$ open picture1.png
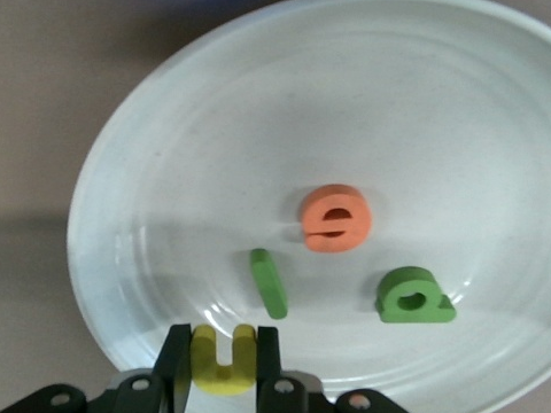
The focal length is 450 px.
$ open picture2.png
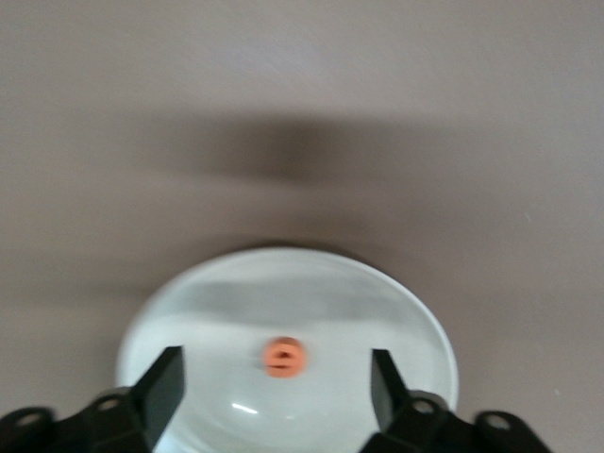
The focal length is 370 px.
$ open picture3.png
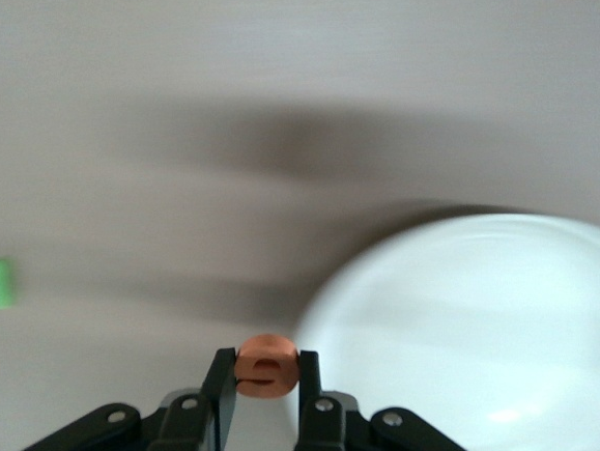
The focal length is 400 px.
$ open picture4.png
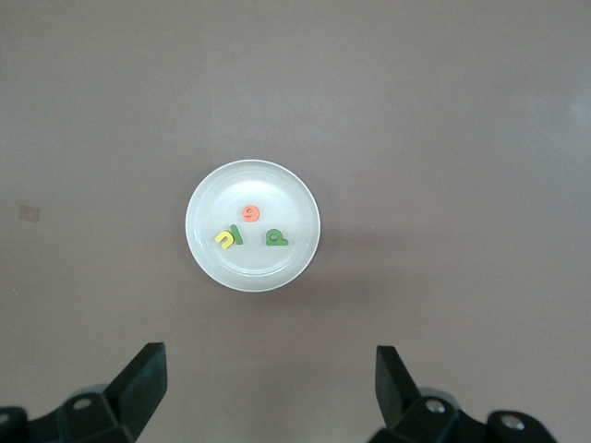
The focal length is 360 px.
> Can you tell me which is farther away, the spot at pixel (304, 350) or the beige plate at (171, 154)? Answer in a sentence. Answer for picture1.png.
Of the spot at pixel (304, 350) and the beige plate at (171, 154), the more remote from the camera is the spot at pixel (304, 350).
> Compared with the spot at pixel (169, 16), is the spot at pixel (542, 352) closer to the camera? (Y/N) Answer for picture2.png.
N
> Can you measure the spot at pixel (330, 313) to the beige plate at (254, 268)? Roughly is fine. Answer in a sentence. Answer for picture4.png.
The distance separating the spot at pixel (330, 313) and the beige plate at (254, 268) is roughly 14 cm.
